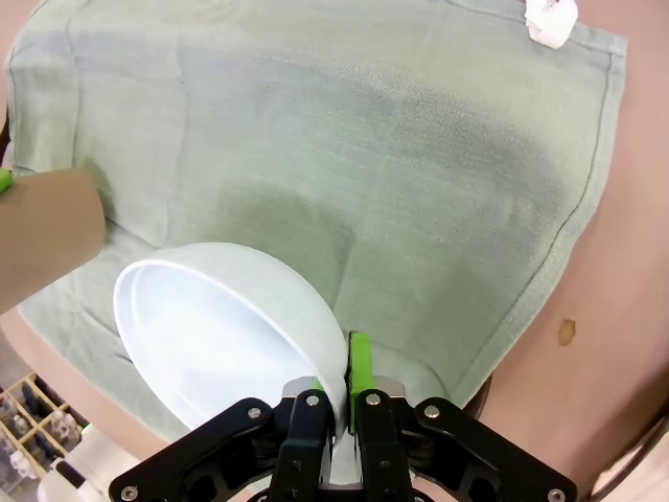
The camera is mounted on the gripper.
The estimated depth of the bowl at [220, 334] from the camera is 6.5 inches.
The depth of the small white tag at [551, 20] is 4.7 inches.
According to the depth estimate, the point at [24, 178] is 6.6 inches from the camera.
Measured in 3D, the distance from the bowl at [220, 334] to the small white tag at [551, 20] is 7.9 inches.
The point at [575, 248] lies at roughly 6.1 inches from the camera.
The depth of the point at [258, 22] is 6.4 inches.
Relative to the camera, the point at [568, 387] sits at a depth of 6.9 inches.
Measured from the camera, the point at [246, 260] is 5.0 inches away.
